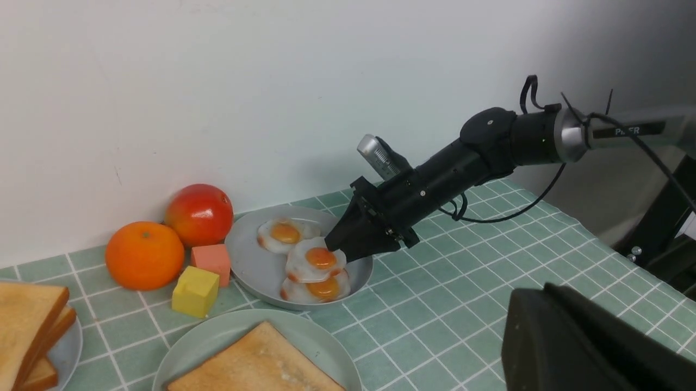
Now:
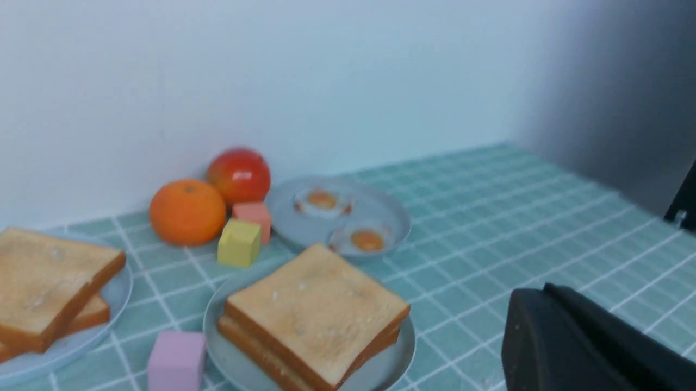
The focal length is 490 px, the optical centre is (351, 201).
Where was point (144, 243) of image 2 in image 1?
[98, 287]
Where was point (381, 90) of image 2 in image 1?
[353, 121]
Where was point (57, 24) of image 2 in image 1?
[7, 72]
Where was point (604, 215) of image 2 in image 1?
[565, 252]
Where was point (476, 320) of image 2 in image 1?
[427, 376]
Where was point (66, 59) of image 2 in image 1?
[16, 106]
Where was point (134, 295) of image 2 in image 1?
[85, 353]
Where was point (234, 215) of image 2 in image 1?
[192, 259]
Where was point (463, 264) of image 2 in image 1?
[421, 309]
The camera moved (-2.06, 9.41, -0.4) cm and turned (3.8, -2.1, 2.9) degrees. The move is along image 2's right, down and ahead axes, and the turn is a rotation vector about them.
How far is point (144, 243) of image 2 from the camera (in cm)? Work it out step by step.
Match in image 1: (98, 287)
Lens distortion: small
Without the rotation = (98, 287) rotated by (-3.8, 2.1, -2.9) degrees = (122, 331)
Parallax in y = 331 - 243 = 88 px
Pixels from centre = 331 - 201 = 130 px
Depth = (focal length × move down - pixels from centre × move ahead) / parallax = (490 × 9.41 - 130 × (-0.4)) / 88 = (4610.9 - (-52)) / 88 = 4662.9 / 88 = 53.0 cm
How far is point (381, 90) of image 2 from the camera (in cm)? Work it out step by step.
Match in image 1: (353, 121)
Lens distortion: small
Without the rotation = (353, 121) rotated by (-3.8, 2.1, -2.9) degrees = (368, 154)
Parallax in y = 154 - 90 = 64 px
Pixels from centre = 154 - 201 = -47 px
Depth = (focal length × move down - pixels from centre × move ahead) / parallax = (490 × 9.41 - (-47) × (-0.4)) / 64 = (4610.9 - 18.8) / 64 = 4592.1 / 64 = 71.8 cm
